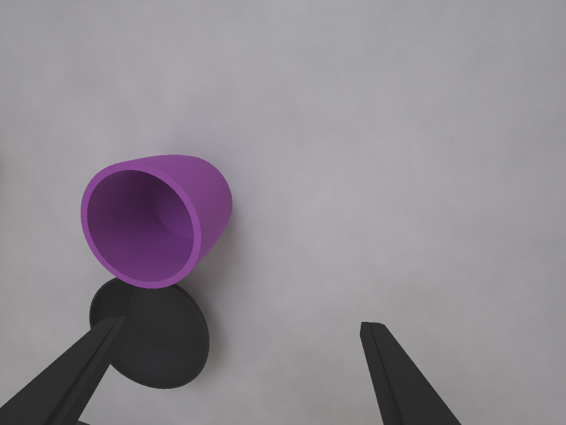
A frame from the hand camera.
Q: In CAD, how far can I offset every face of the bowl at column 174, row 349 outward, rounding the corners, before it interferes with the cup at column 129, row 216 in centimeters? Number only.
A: 1.3
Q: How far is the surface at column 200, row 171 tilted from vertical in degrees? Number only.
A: 4
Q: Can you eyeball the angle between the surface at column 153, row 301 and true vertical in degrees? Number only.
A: 90
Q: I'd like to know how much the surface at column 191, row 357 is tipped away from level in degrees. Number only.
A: 47
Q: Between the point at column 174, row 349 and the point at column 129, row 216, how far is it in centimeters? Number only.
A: 10.0
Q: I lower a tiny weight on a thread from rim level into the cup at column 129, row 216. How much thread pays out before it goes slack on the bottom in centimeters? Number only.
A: 5.0
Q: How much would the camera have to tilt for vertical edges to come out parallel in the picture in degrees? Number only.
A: 70
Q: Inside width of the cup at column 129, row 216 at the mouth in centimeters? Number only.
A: 5.4
